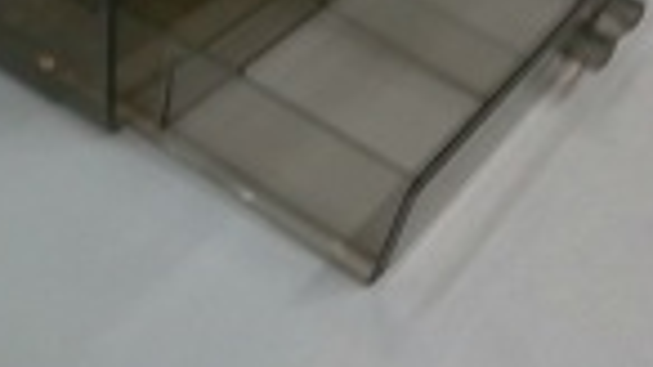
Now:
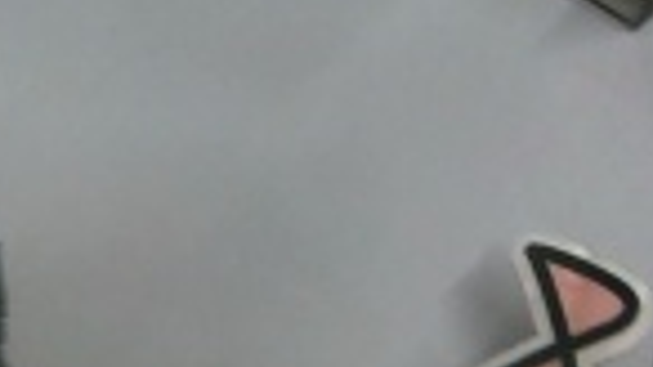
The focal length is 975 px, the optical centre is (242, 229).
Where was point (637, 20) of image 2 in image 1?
[371, 278]
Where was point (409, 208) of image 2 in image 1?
out of view
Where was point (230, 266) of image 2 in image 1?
out of view
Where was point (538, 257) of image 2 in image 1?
out of view
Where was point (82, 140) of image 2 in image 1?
out of view
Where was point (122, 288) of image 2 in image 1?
out of view
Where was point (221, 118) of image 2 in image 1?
out of view
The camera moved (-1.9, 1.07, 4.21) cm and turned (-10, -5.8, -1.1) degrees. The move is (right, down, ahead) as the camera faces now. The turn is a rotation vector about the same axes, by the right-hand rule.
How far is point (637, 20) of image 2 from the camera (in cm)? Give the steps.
Same point in image 1: (371, 278)
Lens distortion: small
With the camera's turn undone = (371, 278) rotated by (10, 5.8, 1.1) degrees = (475, 110)
Shift in x = 475 − 637 = -162 px
Pixels from centre = 475 − 242 = 233 px
Depth = (focal length × move right − pixels from centre × move ahead) ÷ shift = (975 × (-1.9) − 233 × 4.21) ÷ (-162) = (-1852.5 − 980.93) ÷ (-162) = -2833.43 ÷ (-162) = 17.5 cm
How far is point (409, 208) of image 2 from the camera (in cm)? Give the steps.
Same point in image 1: out of view, so can't triangulate
Estimated depth ≈ 14.8 cm
